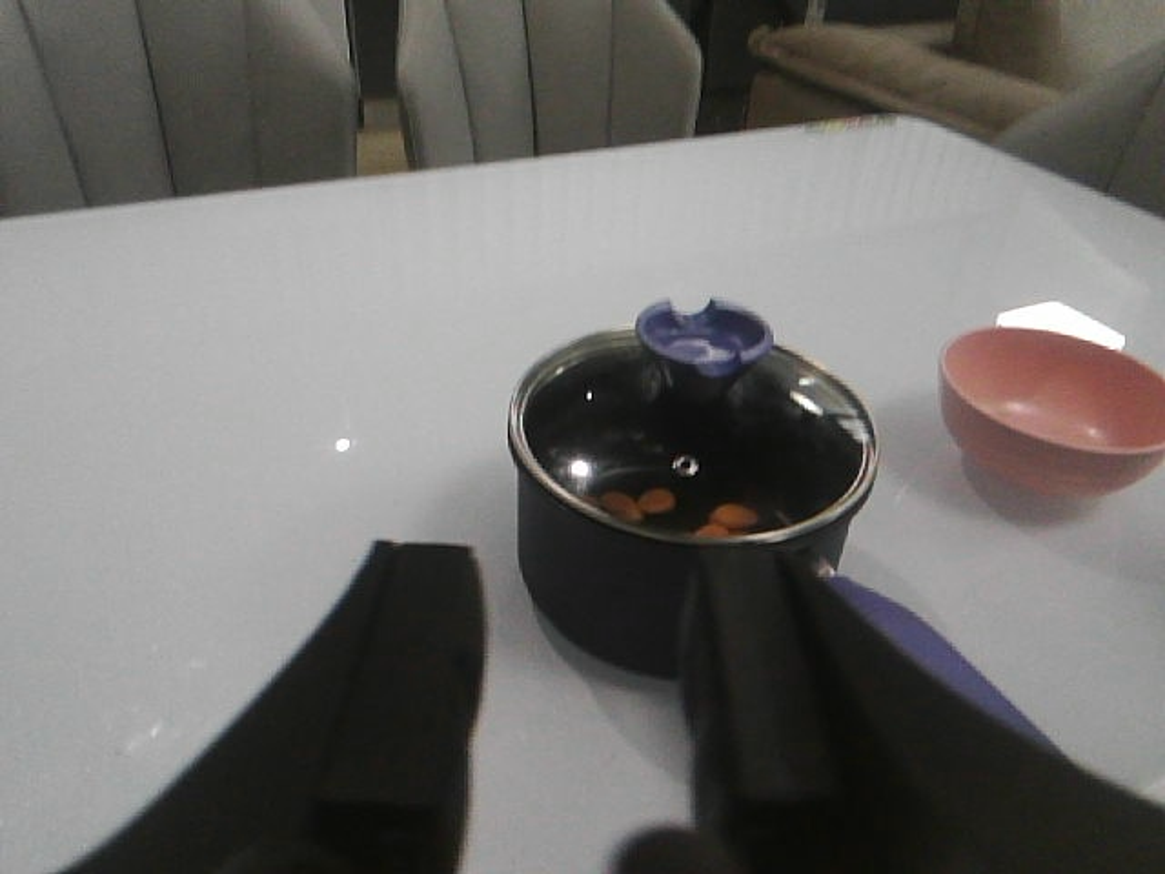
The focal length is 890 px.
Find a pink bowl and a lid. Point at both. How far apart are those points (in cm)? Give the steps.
Pink bowl: pixel (1062, 414), depth ≈ 56.9 cm
Lid: pixel (678, 428), depth ≈ 48.8 cm
Difference in the image plane ≈ 25.1 cm
Depth difference = 56.9 - 48.8 = 8.1 cm
Straight-line distance = sqrt(difference in the image plane^2 + depth difference^2) = sqrt(25.1^2 + 8.1^2) = 26.4 cm
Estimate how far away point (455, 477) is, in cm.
51.7
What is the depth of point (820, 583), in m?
0.101
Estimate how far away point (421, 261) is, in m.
0.760
